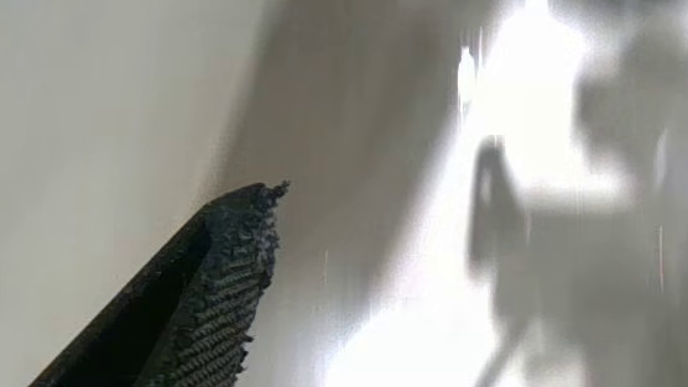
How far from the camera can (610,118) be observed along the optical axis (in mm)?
311

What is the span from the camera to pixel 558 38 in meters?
0.316

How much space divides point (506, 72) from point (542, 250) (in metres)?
0.075

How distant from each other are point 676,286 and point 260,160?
183mm

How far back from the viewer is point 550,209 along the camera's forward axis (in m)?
0.321

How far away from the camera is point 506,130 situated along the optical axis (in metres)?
0.324

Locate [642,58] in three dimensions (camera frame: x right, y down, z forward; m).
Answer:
(0.118, -0.054, 0.305)

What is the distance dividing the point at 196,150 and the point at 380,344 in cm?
11.6

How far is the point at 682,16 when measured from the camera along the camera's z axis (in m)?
0.299

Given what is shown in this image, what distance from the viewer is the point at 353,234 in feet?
1.137

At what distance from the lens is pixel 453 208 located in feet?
1.093

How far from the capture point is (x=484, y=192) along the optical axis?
0.329 m

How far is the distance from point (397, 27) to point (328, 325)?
0.429 feet

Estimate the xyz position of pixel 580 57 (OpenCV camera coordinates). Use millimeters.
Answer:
(95, -55, 313)

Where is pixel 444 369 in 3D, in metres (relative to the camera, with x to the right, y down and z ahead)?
(0.044, 0.076, 0.340)

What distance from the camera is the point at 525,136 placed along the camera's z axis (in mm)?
322
